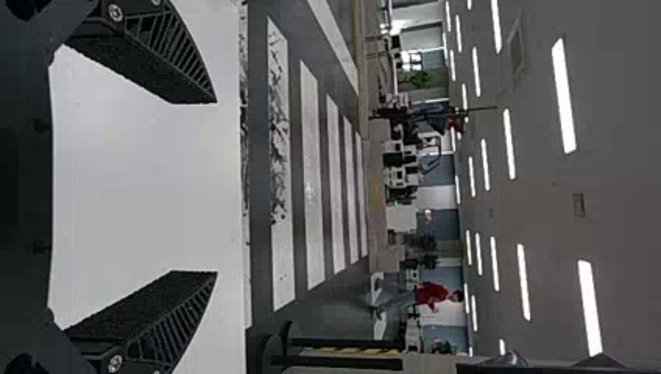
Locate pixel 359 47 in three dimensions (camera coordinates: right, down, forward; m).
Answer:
(0.473, -2.778, 6.790)

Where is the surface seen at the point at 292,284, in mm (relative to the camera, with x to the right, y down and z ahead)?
(-355, 809, 2766)

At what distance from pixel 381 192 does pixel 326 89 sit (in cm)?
390.8

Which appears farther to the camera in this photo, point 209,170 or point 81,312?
point 209,170

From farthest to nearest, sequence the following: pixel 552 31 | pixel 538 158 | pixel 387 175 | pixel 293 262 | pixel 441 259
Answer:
1. pixel 441 259
2. pixel 387 175
3. pixel 538 158
4. pixel 552 31
5. pixel 293 262

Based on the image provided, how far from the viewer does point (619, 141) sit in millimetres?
2754

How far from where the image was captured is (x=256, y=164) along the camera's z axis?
2.321m

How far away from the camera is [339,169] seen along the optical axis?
15.178 ft

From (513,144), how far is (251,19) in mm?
5061

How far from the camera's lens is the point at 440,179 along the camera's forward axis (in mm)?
11806

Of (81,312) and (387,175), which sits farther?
(387,175)

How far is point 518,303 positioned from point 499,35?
16.165ft

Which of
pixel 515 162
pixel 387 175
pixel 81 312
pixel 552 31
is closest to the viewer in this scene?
pixel 81 312

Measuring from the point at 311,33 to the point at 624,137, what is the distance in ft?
10.242

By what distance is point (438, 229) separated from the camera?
1188.5 cm

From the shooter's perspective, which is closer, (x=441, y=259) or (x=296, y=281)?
(x=296, y=281)

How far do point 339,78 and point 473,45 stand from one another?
5260mm

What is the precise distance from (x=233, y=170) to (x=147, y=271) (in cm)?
24.8

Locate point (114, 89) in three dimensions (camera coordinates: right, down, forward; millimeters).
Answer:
(-252, -110, 383)

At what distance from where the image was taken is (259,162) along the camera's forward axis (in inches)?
92.80

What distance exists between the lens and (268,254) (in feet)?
7.885

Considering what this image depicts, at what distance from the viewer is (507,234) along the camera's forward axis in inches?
261.85

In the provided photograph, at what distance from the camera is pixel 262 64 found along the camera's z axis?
252.6 cm
